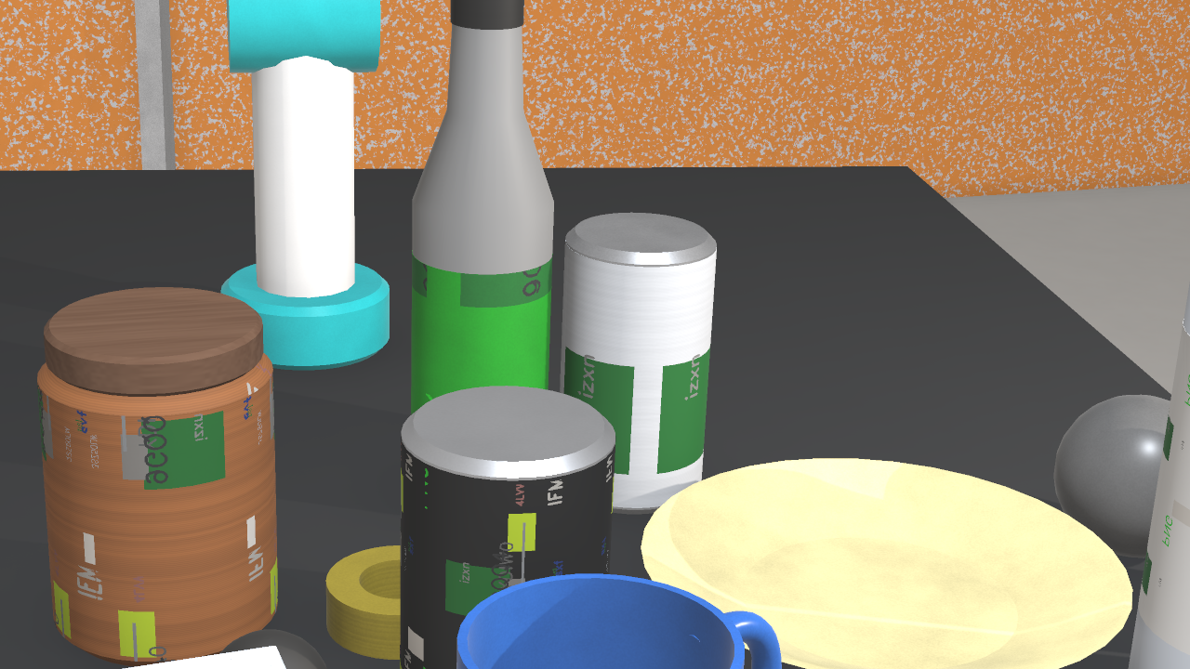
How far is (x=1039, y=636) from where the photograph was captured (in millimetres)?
730

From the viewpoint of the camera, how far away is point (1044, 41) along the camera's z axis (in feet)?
11.98

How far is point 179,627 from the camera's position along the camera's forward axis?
0.69 m

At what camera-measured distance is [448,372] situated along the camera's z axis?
2.618 feet

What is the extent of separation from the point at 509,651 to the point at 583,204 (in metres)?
0.71

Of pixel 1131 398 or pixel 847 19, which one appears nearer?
pixel 1131 398

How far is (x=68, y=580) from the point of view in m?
0.69

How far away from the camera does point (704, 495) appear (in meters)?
0.81

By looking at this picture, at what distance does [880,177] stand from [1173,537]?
74.6 cm

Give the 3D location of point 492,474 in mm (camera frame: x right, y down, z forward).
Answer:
(-34, 46, 617)

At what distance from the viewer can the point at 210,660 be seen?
23.73 inches

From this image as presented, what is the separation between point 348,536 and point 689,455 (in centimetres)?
15.4

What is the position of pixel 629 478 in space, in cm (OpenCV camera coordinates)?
(1.5, 6.3, 82.6)

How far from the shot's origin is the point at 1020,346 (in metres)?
1.06

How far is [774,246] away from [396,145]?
2.17 meters

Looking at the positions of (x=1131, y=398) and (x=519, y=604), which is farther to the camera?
(x=1131, y=398)

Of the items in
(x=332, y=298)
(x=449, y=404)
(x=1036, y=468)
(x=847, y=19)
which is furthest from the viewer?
(x=847, y=19)
